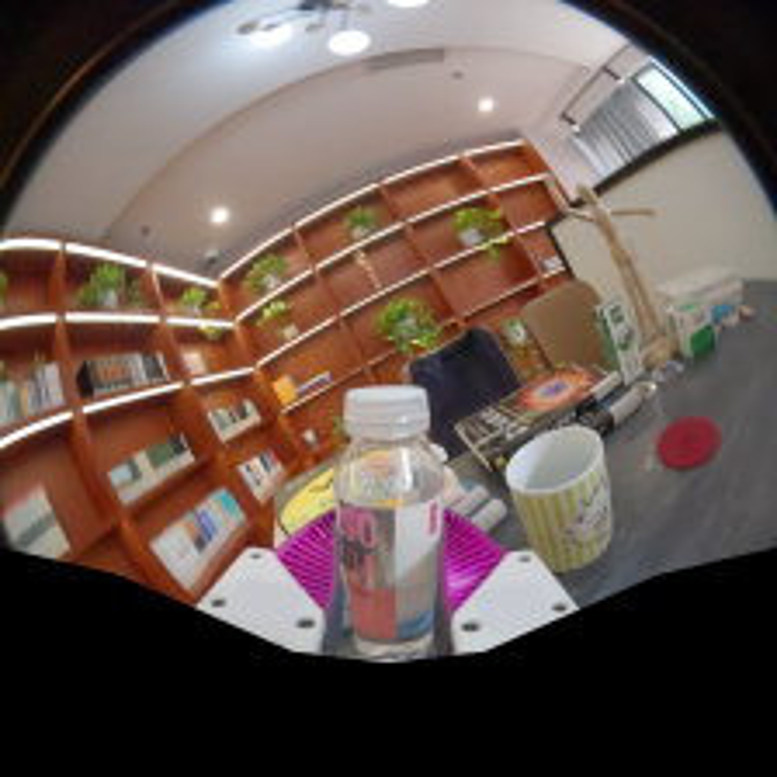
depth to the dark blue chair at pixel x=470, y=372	95.5 centimetres
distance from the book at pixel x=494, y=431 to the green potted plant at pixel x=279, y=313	222.5 centimetres
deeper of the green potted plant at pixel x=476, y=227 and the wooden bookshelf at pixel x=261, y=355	The wooden bookshelf
